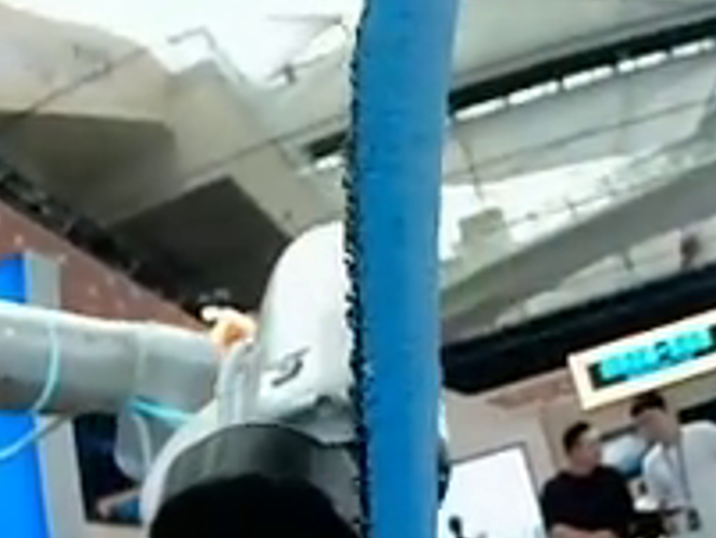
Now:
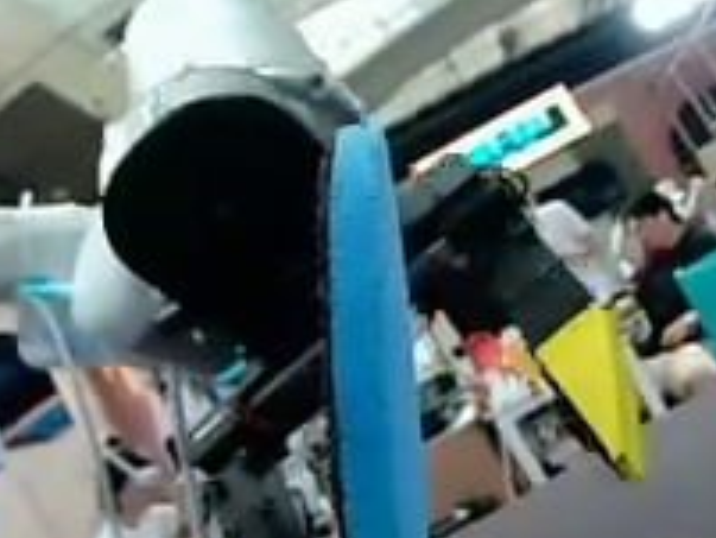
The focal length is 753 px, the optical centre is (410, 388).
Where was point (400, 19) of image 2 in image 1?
[589, 205]
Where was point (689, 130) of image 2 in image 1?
out of view
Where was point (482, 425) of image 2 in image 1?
out of view
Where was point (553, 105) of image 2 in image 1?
out of view
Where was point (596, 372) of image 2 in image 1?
out of view
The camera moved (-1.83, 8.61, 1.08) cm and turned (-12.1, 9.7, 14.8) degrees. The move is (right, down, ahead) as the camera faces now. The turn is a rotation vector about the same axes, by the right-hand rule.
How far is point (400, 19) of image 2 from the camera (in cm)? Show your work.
In image 1: (589, 205)
Lens distortion: too large to triangulate
Depth ≈ 596.8 cm
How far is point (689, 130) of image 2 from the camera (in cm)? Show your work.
In image 1: out of view, so can't triangulate
Depth ≈ 586.0 cm
